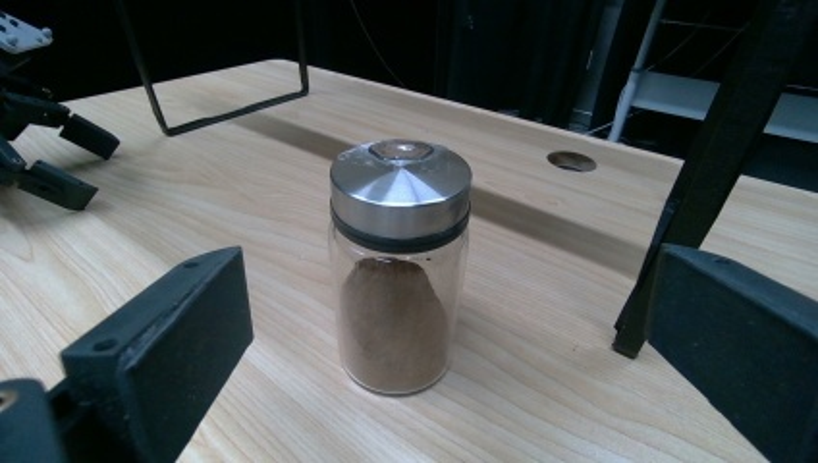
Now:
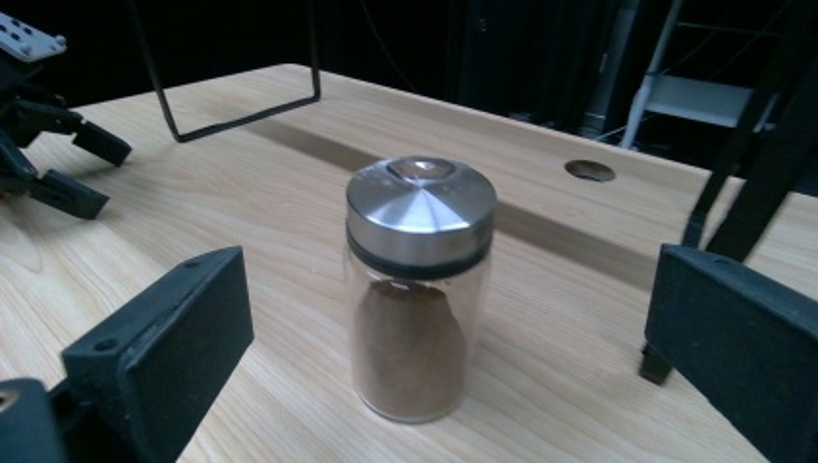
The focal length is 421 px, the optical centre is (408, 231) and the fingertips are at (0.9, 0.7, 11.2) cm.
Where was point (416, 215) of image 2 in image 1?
[396, 192]
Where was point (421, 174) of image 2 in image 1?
[401, 155]
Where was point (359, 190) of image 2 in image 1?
[342, 170]
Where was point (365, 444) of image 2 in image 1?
[352, 416]
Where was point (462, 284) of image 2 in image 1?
[441, 260]
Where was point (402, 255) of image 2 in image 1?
[383, 229]
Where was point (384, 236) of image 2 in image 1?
[366, 210]
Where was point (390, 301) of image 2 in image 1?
[373, 276]
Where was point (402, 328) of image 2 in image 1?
[385, 303]
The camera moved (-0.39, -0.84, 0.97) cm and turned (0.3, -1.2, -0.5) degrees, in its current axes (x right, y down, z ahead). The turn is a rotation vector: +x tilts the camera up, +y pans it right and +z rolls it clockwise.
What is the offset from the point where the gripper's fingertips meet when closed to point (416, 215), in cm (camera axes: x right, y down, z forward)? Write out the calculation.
Match in image 1: (396, 192)
Lens distortion: small
Without the rotation = (396, 192) rotated by (-0.3, 1.2, 0.5) degrees = (405, 194)
Disparity in y = 194 - 215 = -21 px
Pixels from centre = 194 - 231 = -37 px
Depth = (focal length × move down - pixels from centre × move ahead) / disparity = (421 × (-0.84) - (-37) × 0.97) / (-21) = (-353.64 - (-35.89)) / (-21) = -317.75 / (-21) = 15.1 cm
Right of the camera = (x - centre x) × depth / focal length = (416 - 408) × 15.1 / 421 = 0.3 cm
Down from the camera = (y - centre y) × depth / focal length = (215 - 231) × 15.1 / 421 = -0.6 cm
Offset = (right, down, depth) - fingertips = (0.3, -0.6, 15.1) - (0.9, 0.7, 11.2) = (-0.6, -1.3, 3.9) cm
If I closed now, would that point be between the fingertips? no
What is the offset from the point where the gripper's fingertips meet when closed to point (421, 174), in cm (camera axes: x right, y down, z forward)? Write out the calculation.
Match in image 1: (401, 155)
Lens distortion: small
Without the rotation = (401, 155) rotated by (-0.3, 1.2, 0.5) degrees = (410, 157)
Disparity in y = 157 - 174 = -17 px
Pixels from centre = 157 - 231 = -74 px
Depth = (focal length × move down - pixels from centre × move ahead) / disparity = (421 × (-0.84) - (-74) × 0.97) / (-17) = (-353.64 - (-71.78)) / (-17) = -281.86 / (-17) = 16.6 cm
Right of the camera = (x - centre x) × depth / focal length = (421 - 408) × 16.6 / 421 = 0.5 cm
Down from the camera = (y - centre y) × depth / focal length = (174 - 231) × 16.6 / 421 = -2.2 cm
Offset = (right, down, depth) - fingertips = (0.5, -2.2, 16.6) - (0.9, 0.7, 11.2) = (-0.4, -2.9, 5.4) cm
If I closed now, would that point be between the fingertips? no
